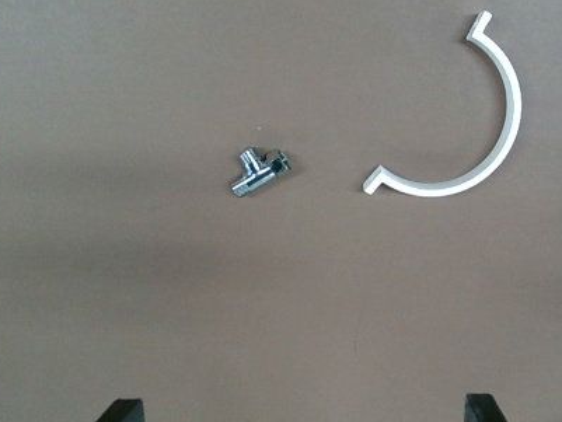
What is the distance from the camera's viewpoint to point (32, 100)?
540 mm

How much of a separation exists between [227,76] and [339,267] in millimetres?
215

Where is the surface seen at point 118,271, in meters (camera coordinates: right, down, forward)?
(-0.163, 0.061, 0.573)

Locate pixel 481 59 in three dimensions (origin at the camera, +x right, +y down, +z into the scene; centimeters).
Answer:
(18.6, -14.1, 48.3)

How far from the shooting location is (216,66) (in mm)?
513

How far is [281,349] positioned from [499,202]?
0.886ft

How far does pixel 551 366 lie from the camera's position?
547 millimetres

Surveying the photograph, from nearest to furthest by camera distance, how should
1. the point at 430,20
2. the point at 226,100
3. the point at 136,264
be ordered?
the point at 430,20 < the point at 226,100 < the point at 136,264

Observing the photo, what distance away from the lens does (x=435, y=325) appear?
1.807 feet

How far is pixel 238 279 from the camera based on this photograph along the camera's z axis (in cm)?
56.1

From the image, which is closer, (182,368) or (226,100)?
(226,100)

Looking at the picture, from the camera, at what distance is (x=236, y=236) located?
0.550 metres

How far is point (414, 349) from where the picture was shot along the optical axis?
0.559 meters

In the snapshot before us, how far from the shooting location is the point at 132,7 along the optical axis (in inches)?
20.03

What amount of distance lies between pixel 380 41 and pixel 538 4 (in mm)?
148

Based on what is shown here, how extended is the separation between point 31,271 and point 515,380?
516mm

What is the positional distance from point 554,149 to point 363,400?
0.326 m

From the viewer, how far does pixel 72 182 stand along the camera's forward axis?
21.87 inches

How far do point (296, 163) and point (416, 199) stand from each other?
0.403 ft

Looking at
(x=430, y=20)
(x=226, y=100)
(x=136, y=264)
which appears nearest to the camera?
(x=430, y=20)

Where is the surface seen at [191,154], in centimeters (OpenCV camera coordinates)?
(-8.5, -5.4, 53.5)

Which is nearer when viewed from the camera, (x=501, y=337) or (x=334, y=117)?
(x=334, y=117)

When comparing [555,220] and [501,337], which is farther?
[501,337]
